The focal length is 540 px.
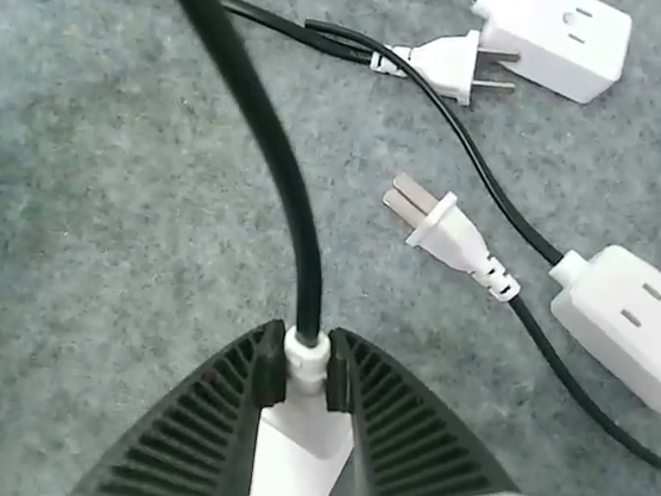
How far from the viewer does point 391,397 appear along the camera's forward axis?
104mm

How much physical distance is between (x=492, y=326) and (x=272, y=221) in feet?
0.26

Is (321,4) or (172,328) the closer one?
(172,328)

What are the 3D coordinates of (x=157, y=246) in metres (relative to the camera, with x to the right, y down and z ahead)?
(-0.056, 0.000, 0.176)

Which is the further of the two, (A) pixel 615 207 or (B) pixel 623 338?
(A) pixel 615 207

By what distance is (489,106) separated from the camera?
19.6cm

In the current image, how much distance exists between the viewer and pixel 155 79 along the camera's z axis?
0.19m

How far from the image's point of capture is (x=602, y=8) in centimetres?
19.2

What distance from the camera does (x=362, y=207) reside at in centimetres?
18.3

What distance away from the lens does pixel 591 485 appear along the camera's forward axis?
167mm

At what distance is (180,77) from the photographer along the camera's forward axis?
191mm

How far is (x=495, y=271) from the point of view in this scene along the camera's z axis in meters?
0.17

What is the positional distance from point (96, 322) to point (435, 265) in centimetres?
11.0

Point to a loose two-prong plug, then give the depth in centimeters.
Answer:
(447,234), 16.9 centimeters

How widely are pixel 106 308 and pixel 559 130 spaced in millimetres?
167

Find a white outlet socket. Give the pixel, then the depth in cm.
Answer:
(637, 330), 15.9 cm

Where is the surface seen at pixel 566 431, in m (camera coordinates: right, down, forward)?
(0.074, 0.058, 0.170)

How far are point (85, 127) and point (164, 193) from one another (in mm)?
36
